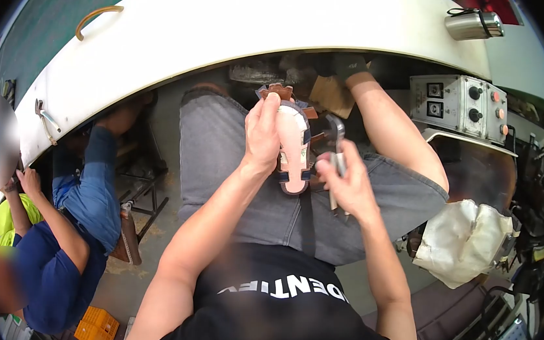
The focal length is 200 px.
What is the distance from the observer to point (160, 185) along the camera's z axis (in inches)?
42.81

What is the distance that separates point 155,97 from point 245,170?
970mm

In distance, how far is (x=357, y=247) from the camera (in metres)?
0.39

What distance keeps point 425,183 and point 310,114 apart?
0.857ft

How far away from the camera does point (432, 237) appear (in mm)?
312

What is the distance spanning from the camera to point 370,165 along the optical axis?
0.40m

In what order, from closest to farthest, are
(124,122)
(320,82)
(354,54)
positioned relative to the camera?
(354,54), (320,82), (124,122)

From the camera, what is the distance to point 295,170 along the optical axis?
336 mm

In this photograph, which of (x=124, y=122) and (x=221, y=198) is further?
(x=124, y=122)

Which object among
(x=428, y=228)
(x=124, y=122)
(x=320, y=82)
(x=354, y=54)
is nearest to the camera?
(x=428, y=228)

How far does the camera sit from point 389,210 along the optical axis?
34.3 cm

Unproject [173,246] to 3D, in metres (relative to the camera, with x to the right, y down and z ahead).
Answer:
(-0.163, 0.123, 0.281)

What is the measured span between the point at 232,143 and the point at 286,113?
0.14m

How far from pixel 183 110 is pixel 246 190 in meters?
0.24

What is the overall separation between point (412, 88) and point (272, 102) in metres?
0.69

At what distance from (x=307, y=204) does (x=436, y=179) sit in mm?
279

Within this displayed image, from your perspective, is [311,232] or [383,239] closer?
[383,239]

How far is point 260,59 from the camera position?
840 mm

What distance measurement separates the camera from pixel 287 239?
1.123 ft

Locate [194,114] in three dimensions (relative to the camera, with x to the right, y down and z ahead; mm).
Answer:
(-158, -115, 379)

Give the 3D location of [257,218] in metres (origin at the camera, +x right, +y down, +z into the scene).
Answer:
(-0.029, 0.094, 0.379)

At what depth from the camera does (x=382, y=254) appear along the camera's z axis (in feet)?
0.95

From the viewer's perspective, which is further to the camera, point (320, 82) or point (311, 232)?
point (320, 82)
